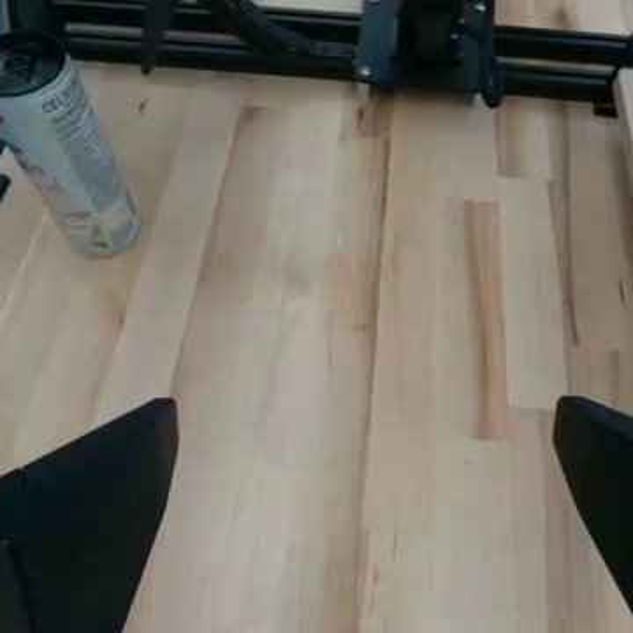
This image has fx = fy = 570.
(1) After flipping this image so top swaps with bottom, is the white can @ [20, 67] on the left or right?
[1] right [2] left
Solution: 2
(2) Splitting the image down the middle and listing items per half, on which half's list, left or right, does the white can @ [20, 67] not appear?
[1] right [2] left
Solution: 1
